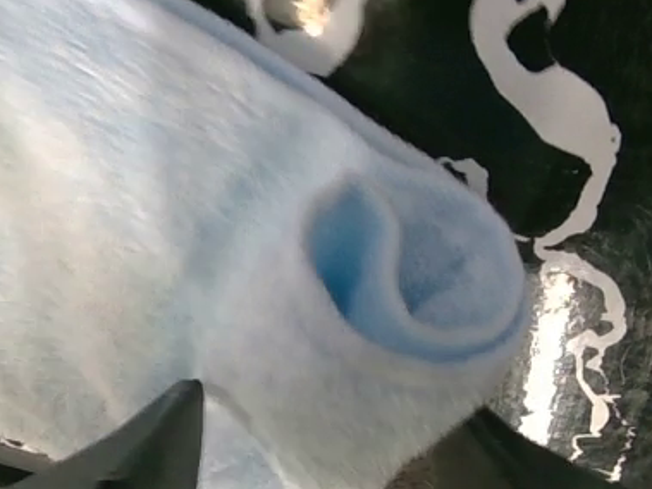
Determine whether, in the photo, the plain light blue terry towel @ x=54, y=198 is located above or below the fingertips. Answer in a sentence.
The plain light blue terry towel @ x=54, y=198 appears above the fingertips in the photo.
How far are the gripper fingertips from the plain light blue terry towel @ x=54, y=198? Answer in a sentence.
Distance is 71 mm.
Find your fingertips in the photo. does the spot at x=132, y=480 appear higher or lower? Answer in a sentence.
In the photo, the spot at x=132, y=480 appears lower than the fingertips.
